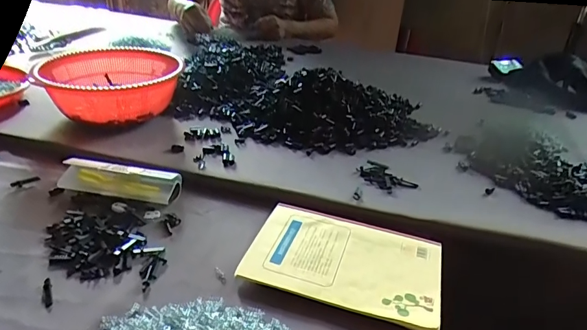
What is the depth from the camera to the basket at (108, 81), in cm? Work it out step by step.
Opposite edges: (33, 71), (181, 71)
True span parallel to the image plane ~ 25.6 cm
Span in the image = 181 - 33 = 148 px
Focal length ~ 430 px
Depth = focal length * true span / span in the image = 430 * 25.6 / 148 = 74.4 cm
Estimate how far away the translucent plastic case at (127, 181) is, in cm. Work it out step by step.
Opposite edges: (64, 172), (181, 190)
True span parallel to the image plane ~ 15.6 cm
Span in the image = sqrt((181 - 64)**2 + (190 - 172)**2) = 118 px
Depth = focal length * true span / span in the image = 430 * 15.6 / 118 = 56.8 cm
